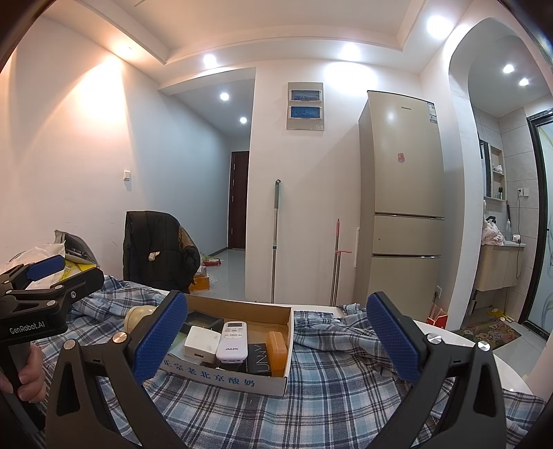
is the camera less than 120 millimeters away from the orange block near (277, 347)
A. No
B. Yes
Answer:
A. No
Give the depth of the white adapter near (201, 341) relative to the camera.
A. 253 millimeters
B. 542 millimeters
C. 118 millimeters
Answer:
A. 253 millimeters
Depth to the shallow cardboard box near (227, 374), please.
A. 109 millimeters
B. 204 millimeters
Answer:
B. 204 millimeters
Estimate the camera's range to the white remote near (232, 340).
A. 562 millimeters
B. 272 millimeters
C. 132 millimeters
D. 64 millimeters
Answer:
B. 272 millimeters
What's the range from the camera to the black UNNY box near (259, 359)?
A. 581 millimeters
B. 256 millimeters
C. 386 millimeters
D. 875 millimeters
Answer:
B. 256 millimeters
depth check: point (384, 162) vs point (203, 130), which is farther
A. point (384, 162)
B. point (203, 130)
Answer:
B. point (203, 130)
What's the distance from my viewpoint to point (131, 181)?
A. 12322 millimeters
B. 1802 millimeters
C. 3421 millimeters
D. 6492 millimeters
Answer:
B. 1802 millimeters
